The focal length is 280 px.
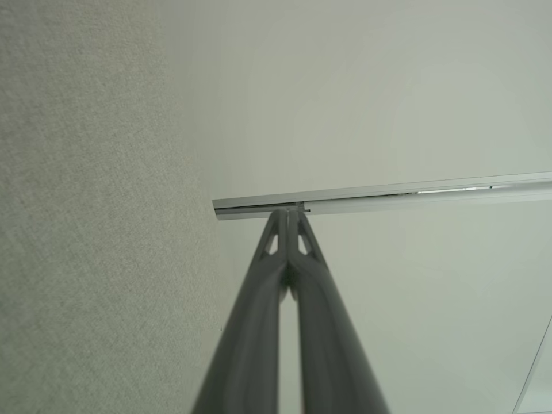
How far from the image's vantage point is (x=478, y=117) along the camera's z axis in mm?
597

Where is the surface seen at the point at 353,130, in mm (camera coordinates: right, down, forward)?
(183, -181, 652)

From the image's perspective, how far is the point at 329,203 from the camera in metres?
0.746

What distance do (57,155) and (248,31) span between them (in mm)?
543

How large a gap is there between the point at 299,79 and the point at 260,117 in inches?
4.92

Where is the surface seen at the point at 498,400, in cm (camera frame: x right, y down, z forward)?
(78.7, 69.1, 93.5)

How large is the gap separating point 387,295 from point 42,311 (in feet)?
2.827

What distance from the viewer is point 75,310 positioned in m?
0.182

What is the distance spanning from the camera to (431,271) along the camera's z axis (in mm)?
792

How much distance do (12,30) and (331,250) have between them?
0.754 meters

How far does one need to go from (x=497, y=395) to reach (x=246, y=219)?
42.06 inches

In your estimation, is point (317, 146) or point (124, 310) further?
point (317, 146)

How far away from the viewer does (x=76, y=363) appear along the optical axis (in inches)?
7.08

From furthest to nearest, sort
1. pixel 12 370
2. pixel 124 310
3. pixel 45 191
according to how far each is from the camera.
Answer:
pixel 124 310
pixel 45 191
pixel 12 370

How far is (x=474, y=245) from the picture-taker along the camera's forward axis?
2.427ft

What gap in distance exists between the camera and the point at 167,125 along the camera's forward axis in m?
0.318

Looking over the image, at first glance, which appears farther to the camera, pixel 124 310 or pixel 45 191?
pixel 124 310

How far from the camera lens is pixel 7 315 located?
0.144 meters

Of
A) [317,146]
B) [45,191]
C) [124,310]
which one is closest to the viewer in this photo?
[45,191]

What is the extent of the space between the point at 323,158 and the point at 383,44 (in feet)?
0.911

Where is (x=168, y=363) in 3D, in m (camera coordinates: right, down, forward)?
(-0.101, 0.147, 0.275)

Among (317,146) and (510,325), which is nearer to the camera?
(317,146)

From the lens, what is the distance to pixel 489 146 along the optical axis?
2.038 ft
